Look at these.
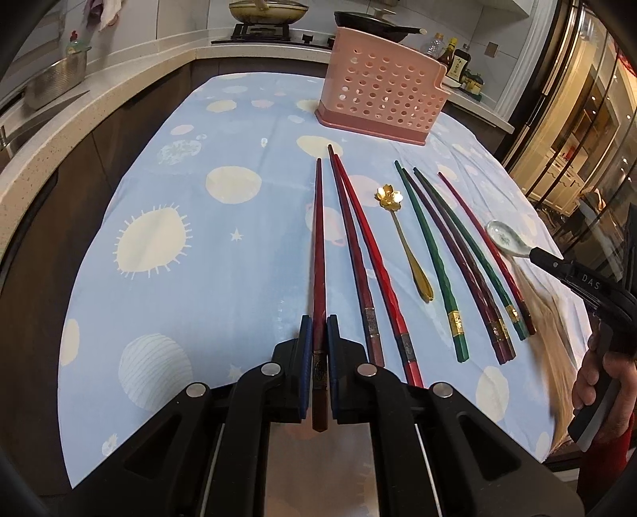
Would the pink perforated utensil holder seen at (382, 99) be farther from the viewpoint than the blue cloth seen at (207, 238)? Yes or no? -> yes
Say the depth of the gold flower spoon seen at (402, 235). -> 207 millimeters
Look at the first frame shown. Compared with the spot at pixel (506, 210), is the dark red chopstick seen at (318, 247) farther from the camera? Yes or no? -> no
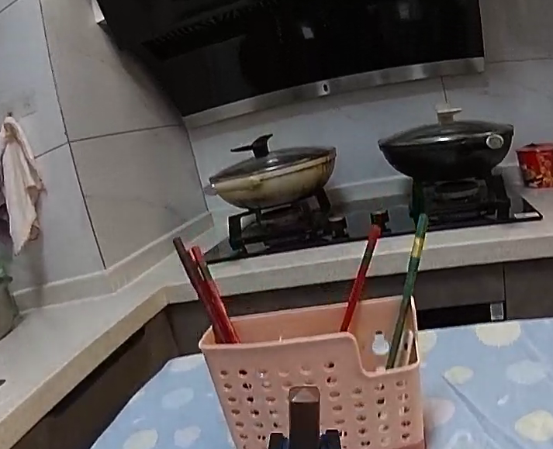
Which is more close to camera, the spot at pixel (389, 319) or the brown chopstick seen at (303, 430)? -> the brown chopstick seen at (303, 430)
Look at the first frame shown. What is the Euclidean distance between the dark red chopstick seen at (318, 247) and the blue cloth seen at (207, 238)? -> 81 millimeters
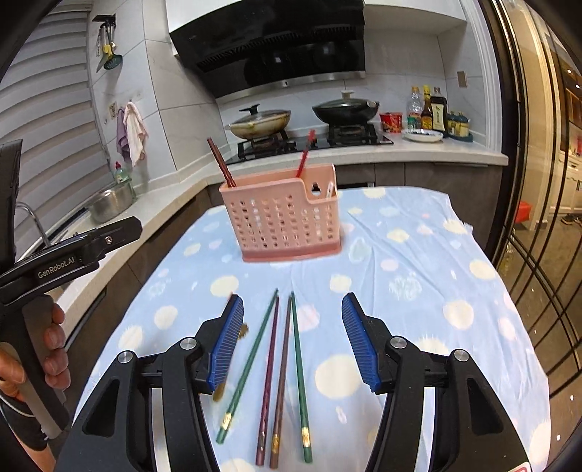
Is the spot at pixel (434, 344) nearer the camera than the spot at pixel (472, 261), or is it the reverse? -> the spot at pixel (434, 344)
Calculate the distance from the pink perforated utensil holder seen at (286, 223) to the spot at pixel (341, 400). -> 269 millimeters
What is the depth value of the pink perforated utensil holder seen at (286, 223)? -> 365 millimeters
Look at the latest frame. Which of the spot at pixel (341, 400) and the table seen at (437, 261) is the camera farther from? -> the table seen at (437, 261)
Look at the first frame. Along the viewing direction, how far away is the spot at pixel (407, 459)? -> 38 millimeters
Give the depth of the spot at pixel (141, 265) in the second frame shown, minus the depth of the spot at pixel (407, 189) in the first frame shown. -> 906 millimeters
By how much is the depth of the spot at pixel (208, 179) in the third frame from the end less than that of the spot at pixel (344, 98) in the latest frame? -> 652 millimeters
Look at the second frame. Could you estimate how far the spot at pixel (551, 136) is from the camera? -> 1230 millimeters
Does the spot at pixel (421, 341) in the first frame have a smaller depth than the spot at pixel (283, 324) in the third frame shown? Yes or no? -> yes
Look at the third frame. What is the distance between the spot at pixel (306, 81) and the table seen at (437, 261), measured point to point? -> 1178 millimeters
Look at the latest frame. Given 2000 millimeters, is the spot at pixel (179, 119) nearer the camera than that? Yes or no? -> yes
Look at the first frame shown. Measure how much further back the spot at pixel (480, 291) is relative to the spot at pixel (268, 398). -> 123 millimeters
